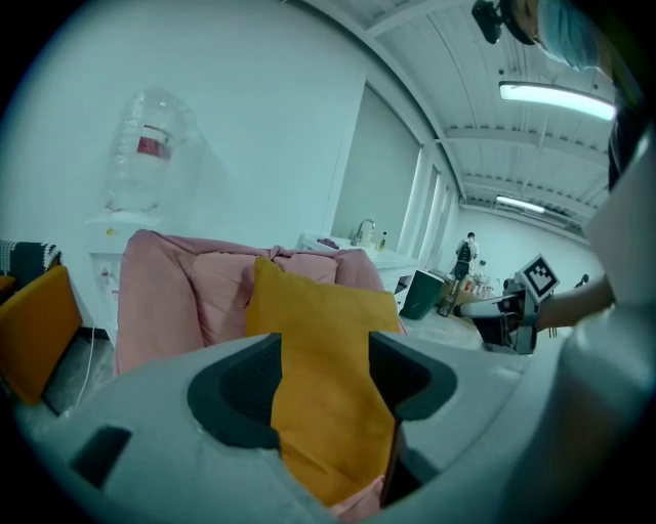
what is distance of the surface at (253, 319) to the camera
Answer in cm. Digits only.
23.3
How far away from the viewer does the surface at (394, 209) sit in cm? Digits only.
196.3
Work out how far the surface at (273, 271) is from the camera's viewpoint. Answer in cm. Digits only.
28.7
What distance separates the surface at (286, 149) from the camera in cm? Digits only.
82.5
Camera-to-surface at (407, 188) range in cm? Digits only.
204.6
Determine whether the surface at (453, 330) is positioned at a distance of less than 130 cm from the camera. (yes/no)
No.
